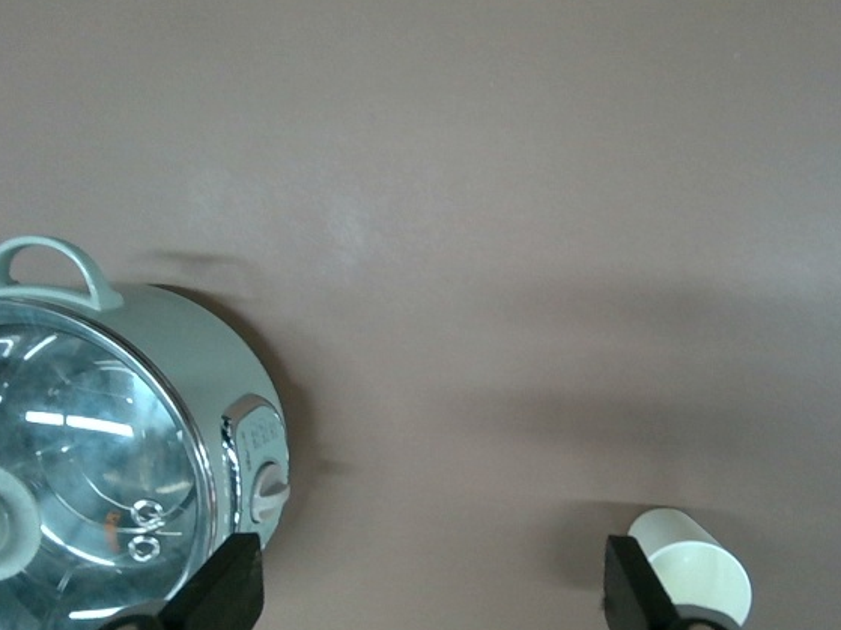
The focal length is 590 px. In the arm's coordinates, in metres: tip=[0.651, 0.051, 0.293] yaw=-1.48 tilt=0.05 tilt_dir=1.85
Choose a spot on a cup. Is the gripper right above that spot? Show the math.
Cup: pixel (700, 573)
Going straight down, the gripper lands at: (476, 388)
Gap right in the picture ≈ 0.149 m
Gap up in the picture ≈ -0.113 m
Picture right, in the arm's axes = (cos(yaw), sin(yaw)) = (cos(-1.48), sin(-1.48)) = (0.091, -0.996)
Picture up, in the arm's axes = (-sin(yaw), cos(yaw)) = (0.996, 0.091)
Move = gap right * picture right + gap up * picture up = 0.149 * (0.091, -0.996) + (-0.113) * (0.996, 0.091) = (-0.099, -0.159) m
Target = tip + move = (0.651, 0.051) + (-0.099, -0.159) = (0.552, -0.108) m
Distance to move = sqrt((-0.099)^2 + (-0.159)^2) = 0.187 m
Lined up (within 0.02 m)? 0.187 >= 0.02, so no
